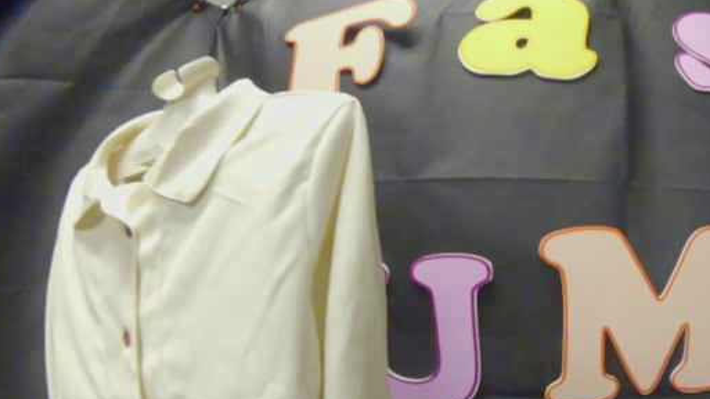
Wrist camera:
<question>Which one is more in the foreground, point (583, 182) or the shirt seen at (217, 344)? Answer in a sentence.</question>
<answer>In the depth comparison of point (583, 182) and the shirt seen at (217, 344), the closer one is the shirt seen at (217, 344).</answer>
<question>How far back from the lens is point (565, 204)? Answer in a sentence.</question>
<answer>Relative to the camera, point (565, 204) sits at a depth of 23.6 inches.</answer>
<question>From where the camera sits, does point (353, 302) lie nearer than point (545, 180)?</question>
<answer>yes</answer>
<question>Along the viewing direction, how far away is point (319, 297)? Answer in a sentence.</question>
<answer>By my estimate, point (319, 297) is 12.5 inches from the camera.</answer>
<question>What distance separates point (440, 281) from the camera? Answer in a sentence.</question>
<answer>The camera depth at point (440, 281) is 25.5 inches.</answer>
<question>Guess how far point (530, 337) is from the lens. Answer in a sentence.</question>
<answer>In this image, the depth of point (530, 337) is roughly 22.5 inches.</answer>
